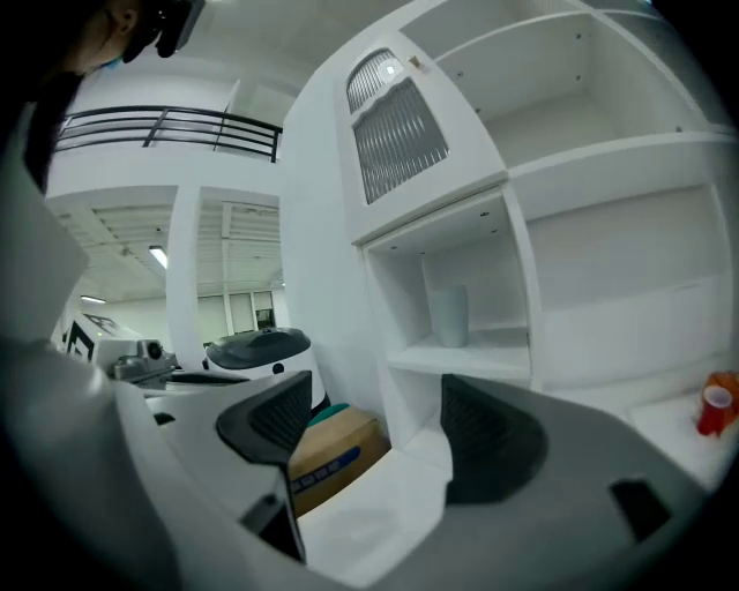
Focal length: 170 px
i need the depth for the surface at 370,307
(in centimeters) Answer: About 35.5 cm.
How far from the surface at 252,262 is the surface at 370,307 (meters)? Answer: Best guess: 3.895 m.
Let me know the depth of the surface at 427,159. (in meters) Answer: I'd estimate 0.224 m.
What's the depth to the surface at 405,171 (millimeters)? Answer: Maybe 253 mm.
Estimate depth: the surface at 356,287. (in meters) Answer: The surface at 356,287 sits about 0.757 m away.
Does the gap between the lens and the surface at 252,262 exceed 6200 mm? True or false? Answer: False.
